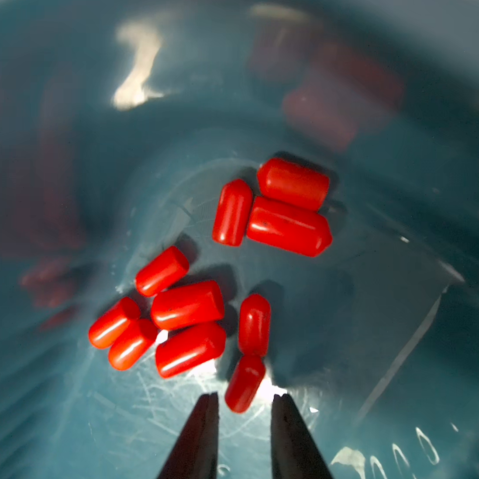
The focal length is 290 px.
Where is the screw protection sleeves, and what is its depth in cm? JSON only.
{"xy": [187, 309], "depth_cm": 9.3}
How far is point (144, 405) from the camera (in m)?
0.112
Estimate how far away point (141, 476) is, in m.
0.119
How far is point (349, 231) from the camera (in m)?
0.090
